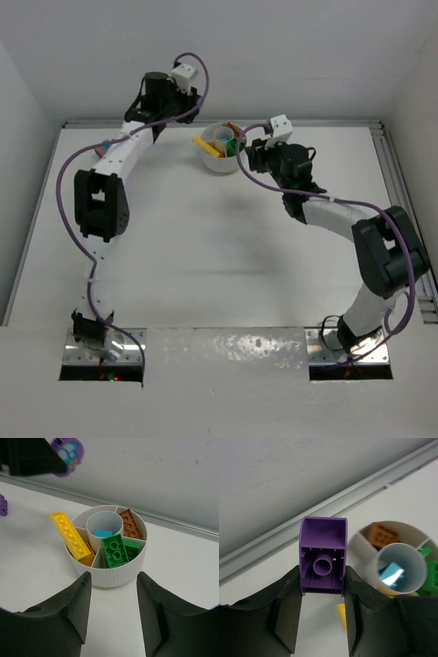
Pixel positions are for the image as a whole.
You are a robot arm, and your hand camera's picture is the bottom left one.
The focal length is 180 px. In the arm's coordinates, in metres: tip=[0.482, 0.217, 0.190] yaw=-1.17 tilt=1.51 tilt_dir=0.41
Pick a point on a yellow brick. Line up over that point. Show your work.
Yellow brick: pixel (69, 534)
Going straight down, the gripper lands at: (119, 634)
Error right in the picture ≈ -0.082 m
Error up in the picture ≈ 0.139 m
Picture right, in the arm's axes = (cos(yaw), sin(yaw)) = (cos(-1.17), sin(-1.17)) = (0.390, -0.921)
Picture up, in the arm's axes = (-sin(yaw), cos(yaw)) = (0.921, 0.390)
Move = error right · picture right + error up · picture up = -0.082 · (0.390, -0.921) + 0.139 · (0.921, 0.390) = (0.096, 0.130) m
Goal = tip + move = (0.482, 0.217) + (0.096, 0.130) = (0.578, 0.347) m
Length of the move = √(0.096² + 0.130²) = 0.162 m
Lined up before moving (within 0.02 m)? 0.162 ≥ 0.02, so no
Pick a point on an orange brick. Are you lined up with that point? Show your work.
Orange brick: pixel (131, 524)
Going straight down, the gripper lands at: (119, 634)
Error right in the picture ≈ 0.028 m
Error up in the picture ≈ 0.179 m
Picture right, in the arm's axes = (cos(yaw), sin(yaw)) = (cos(-1.17), sin(-1.17)) = (0.390, -0.921)
Picture up, in the arm's axes = (-sin(yaw), cos(yaw)) = (0.921, 0.390)
Move = error right · picture right + error up · picture up = 0.028 · (0.390, -0.921) + 0.179 · (0.921, 0.390) = (0.176, 0.044) m
Goal = tip + move = (0.482, 0.217) + (0.176, 0.044) = (0.658, 0.261) m
Length of the move = √(0.176² + 0.044²) = 0.181 m
Lined up (within 0.02 m)? 0.181 ≥ 0.02, so no
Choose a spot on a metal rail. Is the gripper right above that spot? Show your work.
Metal rail: pixel (196, 529)
Going straight down, the gripper lands at: (119, 634)
Error right in the picture ≈ 0.206 m
Error up in the picture ≈ 0.255 m
Picture right, in the arm's axes = (cos(yaw), sin(yaw)) = (cos(-1.17), sin(-1.17)) = (0.390, -0.921)
Picture up, in the arm's axes = (-sin(yaw), cos(yaw)) = (0.921, 0.390)
Move = error right · picture right + error up · picture up = 0.206 · (0.390, -0.921) + 0.255 · (0.921, 0.390) = (0.315, -0.090) m
Goal = tip + move = (0.482, 0.217) + (0.315, -0.090) = (0.797, 0.127) m
Length of the move = √(0.315² + (-0.090)²) = 0.328 m
Lined up (within 0.02 m)? 0.328 ≥ 0.02, so no
